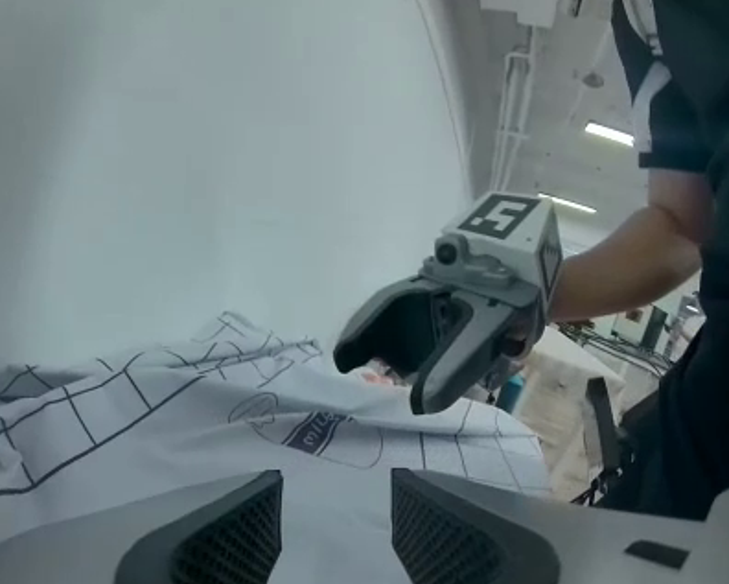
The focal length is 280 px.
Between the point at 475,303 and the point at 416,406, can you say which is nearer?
the point at 416,406

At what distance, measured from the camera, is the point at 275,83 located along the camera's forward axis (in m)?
0.512

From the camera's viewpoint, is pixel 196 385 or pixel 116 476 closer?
pixel 116 476

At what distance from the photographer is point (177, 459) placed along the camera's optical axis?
0.193 meters

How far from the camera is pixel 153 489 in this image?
0.503 ft

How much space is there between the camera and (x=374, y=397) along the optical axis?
1.216 feet

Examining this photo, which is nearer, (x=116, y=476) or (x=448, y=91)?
(x=116, y=476)

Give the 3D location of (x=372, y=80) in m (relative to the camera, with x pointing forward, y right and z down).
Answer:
(0.860, 0.040, -0.727)

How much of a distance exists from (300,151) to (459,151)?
2.646 meters

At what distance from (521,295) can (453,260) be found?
0.061 m

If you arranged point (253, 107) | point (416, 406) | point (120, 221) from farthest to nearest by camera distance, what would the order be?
point (253, 107), point (120, 221), point (416, 406)

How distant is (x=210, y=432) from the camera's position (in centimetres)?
23.8

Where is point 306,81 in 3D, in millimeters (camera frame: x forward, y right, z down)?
(593, -127, -509)

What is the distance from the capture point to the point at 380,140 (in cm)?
103.7

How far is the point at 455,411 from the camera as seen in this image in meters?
0.389

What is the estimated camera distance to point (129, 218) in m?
0.325

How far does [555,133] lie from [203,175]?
17.957 feet

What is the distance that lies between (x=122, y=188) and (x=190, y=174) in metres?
0.121

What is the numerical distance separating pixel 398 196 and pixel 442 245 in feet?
4.090

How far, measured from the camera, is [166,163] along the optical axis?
35.9 cm

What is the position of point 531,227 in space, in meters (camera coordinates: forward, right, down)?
(0.197, 0.125, -0.051)

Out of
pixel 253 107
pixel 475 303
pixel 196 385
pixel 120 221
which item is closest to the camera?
pixel 475 303

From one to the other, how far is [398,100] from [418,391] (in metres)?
1.289
